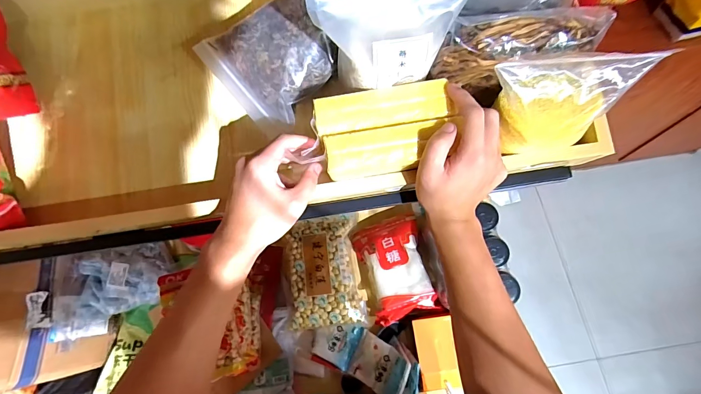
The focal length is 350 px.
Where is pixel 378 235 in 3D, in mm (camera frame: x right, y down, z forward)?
(58, 81, 736)

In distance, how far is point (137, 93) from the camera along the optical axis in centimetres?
46.0

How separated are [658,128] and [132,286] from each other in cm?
160.1

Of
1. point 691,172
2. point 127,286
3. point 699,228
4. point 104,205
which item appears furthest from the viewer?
point 691,172

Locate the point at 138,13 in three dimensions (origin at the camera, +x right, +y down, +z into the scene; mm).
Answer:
(-278, -241, 461)

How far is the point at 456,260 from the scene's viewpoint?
1.177 ft

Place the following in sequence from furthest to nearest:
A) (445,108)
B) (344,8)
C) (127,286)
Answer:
1. (127,286)
2. (445,108)
3. (344,8)

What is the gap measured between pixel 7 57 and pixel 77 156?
13.2 centimetres

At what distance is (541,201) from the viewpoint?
1.318 meters

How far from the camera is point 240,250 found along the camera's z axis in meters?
0.341

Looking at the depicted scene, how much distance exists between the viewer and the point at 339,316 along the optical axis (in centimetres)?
61.5

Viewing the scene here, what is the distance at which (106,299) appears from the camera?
650 mm

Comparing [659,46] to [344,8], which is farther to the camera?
[659,46]

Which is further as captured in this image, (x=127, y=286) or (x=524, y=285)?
(x=524, y=285)

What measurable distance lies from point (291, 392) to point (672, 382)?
3.887 ft

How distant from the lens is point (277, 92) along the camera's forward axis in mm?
397

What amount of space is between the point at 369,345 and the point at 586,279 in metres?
0.931

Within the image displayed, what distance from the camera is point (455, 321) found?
0.360 metres

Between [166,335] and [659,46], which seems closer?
[166,335]

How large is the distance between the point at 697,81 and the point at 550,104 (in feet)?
3.281

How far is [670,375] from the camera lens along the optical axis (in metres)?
1.085

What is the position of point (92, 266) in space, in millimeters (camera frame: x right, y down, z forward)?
(-488, 132, 664)

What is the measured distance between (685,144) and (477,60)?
4.712 feet
